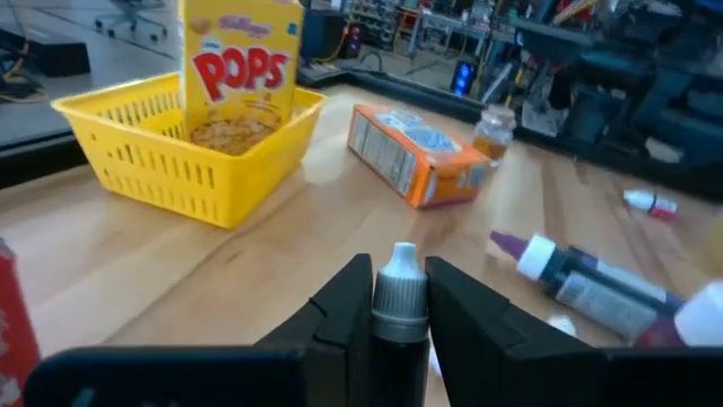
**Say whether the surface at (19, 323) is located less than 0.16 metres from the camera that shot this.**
yes

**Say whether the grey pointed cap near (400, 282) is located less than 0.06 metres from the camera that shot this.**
no

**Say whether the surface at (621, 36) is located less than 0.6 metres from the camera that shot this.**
yes

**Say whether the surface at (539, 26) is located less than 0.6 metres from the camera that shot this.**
no

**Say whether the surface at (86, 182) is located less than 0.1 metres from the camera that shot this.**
no

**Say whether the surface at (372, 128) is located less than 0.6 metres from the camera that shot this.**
yes

